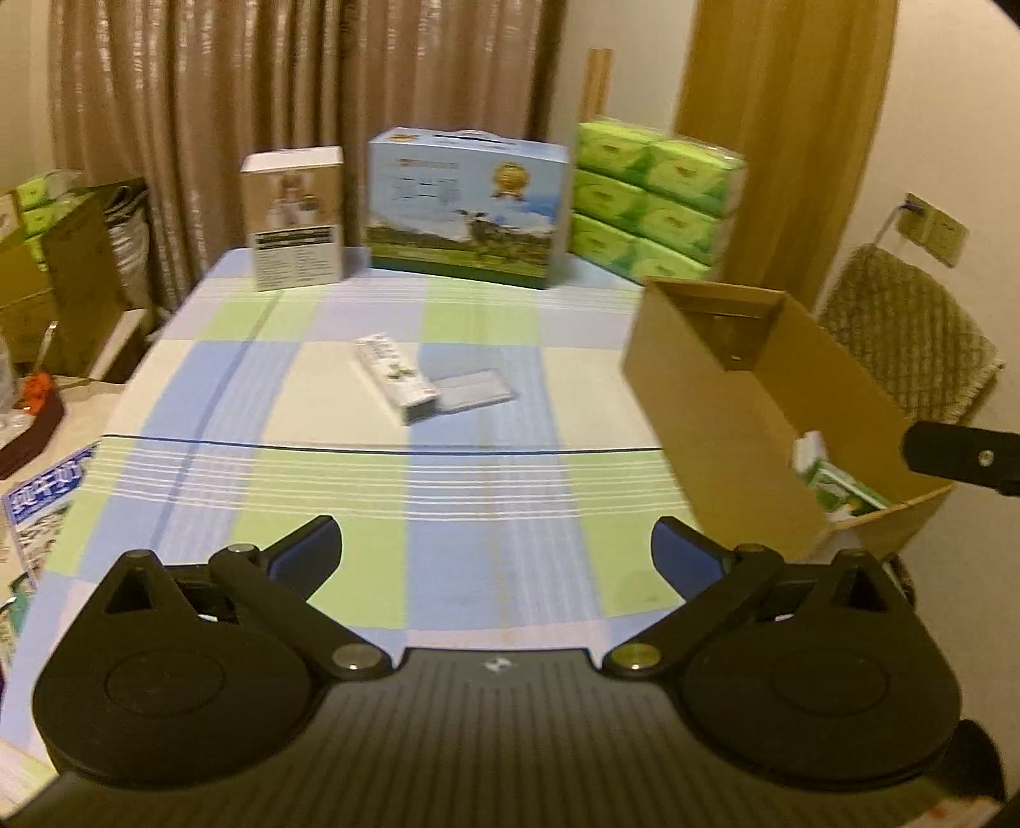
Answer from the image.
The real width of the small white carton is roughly 4 centimeters.
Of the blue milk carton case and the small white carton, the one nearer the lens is the small white carton.
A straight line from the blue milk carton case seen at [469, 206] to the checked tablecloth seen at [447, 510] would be 43 centimeters long.
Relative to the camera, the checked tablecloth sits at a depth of 39 centimeters.
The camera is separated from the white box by 56 centimeters.
